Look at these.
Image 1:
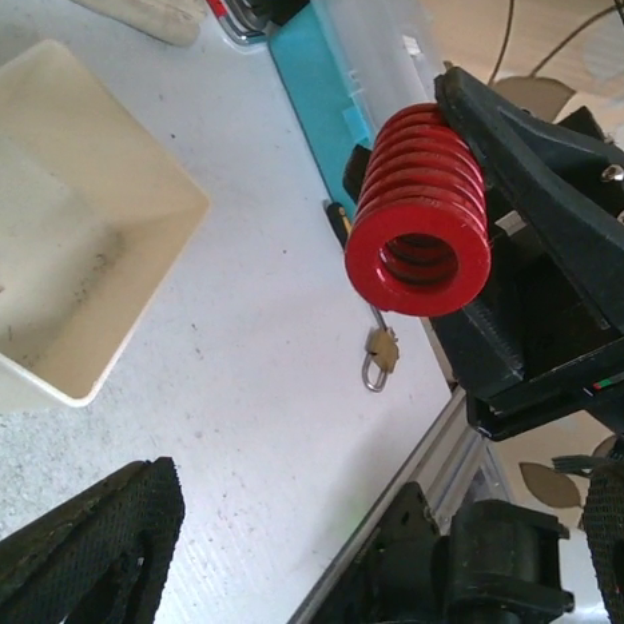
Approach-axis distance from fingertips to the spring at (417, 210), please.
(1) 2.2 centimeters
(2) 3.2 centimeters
1
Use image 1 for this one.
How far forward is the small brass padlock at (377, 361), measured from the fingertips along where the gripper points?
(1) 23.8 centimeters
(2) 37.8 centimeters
2
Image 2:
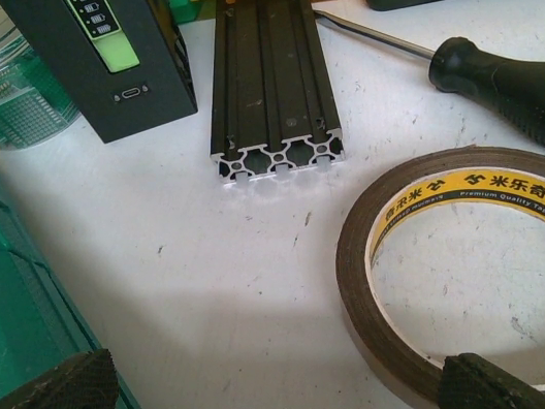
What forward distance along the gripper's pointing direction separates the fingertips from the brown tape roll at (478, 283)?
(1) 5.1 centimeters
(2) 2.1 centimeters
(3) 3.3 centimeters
1
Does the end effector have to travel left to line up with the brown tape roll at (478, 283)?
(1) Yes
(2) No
2
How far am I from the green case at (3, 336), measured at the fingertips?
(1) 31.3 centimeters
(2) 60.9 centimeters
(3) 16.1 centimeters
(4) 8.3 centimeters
4
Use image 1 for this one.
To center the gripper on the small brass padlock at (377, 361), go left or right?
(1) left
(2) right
1
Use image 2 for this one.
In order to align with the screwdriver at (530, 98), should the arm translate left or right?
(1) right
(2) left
1
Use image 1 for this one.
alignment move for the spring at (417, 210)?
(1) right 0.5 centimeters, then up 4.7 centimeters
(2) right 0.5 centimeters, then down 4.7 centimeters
1
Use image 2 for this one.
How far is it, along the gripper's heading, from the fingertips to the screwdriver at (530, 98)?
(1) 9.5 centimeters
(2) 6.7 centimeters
1
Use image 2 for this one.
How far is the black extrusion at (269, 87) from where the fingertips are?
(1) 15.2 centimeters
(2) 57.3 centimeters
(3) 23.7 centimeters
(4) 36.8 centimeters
1
